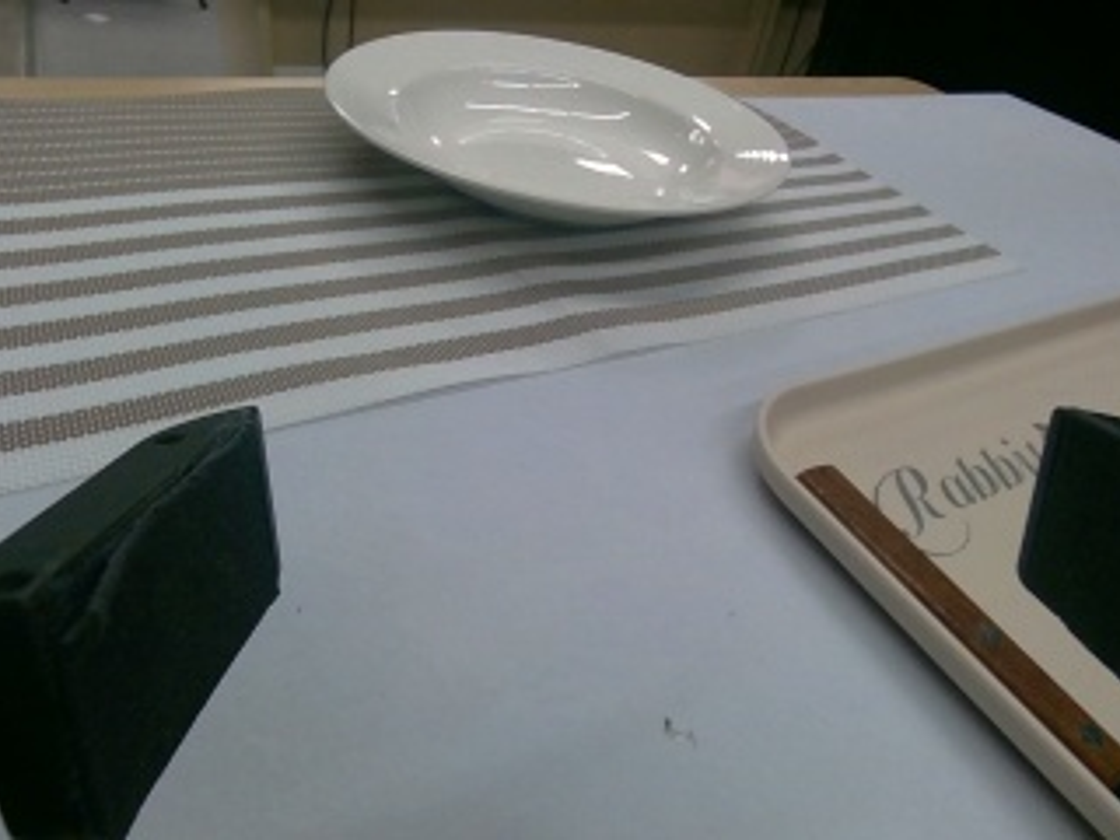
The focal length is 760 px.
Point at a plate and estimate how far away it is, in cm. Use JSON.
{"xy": [561, 120], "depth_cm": 40.2}
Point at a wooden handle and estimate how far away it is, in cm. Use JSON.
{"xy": [960, 614], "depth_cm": 18.2}
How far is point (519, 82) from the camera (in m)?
0.40
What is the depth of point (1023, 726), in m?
0.16
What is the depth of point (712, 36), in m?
1.81
